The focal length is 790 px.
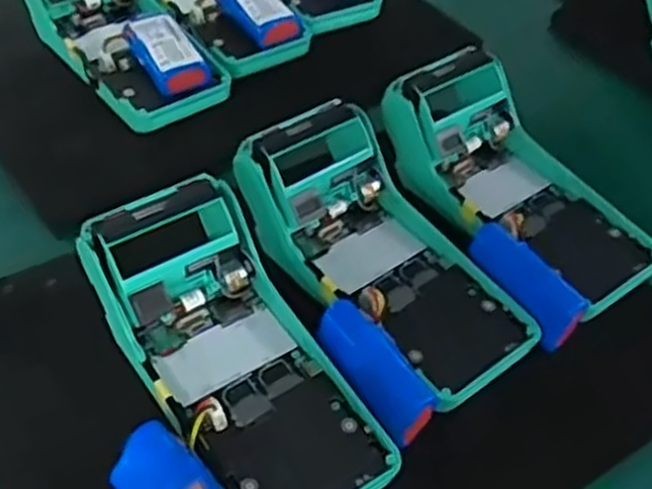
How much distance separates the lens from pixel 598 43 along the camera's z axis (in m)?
0.633

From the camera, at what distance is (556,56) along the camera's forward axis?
63.1cm

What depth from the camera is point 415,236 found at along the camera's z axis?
1.437 feet

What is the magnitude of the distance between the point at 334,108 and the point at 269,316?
0.119m

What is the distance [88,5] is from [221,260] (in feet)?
0.854

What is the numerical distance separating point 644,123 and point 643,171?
47mm

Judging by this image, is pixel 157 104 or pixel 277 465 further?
pixel 157 104

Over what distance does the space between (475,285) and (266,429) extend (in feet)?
0.452

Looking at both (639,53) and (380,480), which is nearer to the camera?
(380,480)

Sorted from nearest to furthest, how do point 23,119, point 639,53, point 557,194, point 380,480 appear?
point 380,480, point 557,194, point 23,119, point 639,53

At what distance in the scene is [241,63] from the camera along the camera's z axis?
530 millimetres

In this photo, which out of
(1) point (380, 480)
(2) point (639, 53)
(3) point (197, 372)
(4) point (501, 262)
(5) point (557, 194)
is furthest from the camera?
(2) point (639, 53)

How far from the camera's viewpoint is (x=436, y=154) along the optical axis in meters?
0.449

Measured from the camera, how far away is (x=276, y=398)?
36.2 centimetres

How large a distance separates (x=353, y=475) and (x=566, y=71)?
410mm

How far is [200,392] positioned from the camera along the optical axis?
0.363 meters

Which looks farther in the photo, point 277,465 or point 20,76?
point 20,76

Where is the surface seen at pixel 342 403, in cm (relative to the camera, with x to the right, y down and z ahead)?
(0.7, 7.3, 36.1)

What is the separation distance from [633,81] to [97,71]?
0.390m

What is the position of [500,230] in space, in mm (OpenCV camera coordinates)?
(93, -7, 419)

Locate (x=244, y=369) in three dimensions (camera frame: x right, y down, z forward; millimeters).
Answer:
(-39, 60, 374)

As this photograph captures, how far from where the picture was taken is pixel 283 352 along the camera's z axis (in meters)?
0.382

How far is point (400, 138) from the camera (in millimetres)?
458
